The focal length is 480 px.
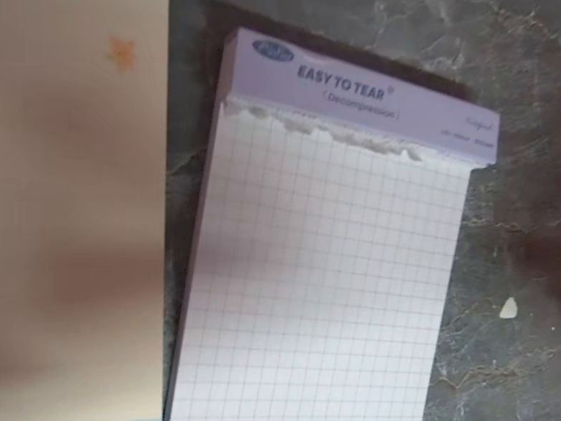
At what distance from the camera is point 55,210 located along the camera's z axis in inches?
4.68

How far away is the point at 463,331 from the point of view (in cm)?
18.3

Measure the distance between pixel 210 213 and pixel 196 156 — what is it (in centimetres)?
1.6

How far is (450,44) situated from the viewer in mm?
169

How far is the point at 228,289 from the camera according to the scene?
140 millimetres

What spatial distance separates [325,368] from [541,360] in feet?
0.350

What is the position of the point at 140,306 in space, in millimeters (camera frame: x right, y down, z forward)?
(-37, 24, 129)

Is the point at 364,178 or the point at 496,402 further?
the point at 496,402

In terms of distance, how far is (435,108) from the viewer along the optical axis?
150mm

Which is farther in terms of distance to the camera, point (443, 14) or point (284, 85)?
point (443, 14)

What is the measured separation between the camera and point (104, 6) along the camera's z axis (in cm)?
11.8

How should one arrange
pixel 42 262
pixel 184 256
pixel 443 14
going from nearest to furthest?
pixel 42 262
pixel 184 256
pixel 443 14

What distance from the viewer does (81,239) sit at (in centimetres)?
12.1

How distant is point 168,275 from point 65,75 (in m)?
0.055

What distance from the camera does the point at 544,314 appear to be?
0.198m

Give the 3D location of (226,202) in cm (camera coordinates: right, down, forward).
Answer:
(-1.5, -0.2, 13.8)

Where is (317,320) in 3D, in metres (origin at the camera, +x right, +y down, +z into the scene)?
(0.012, 0.033, 0.152)

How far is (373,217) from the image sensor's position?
0.509ft

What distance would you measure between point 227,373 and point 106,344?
36mm

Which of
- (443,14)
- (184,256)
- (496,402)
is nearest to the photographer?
(184,256)

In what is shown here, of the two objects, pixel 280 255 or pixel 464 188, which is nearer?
pixel 280 255

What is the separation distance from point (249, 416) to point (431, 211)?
8.6 centimetres
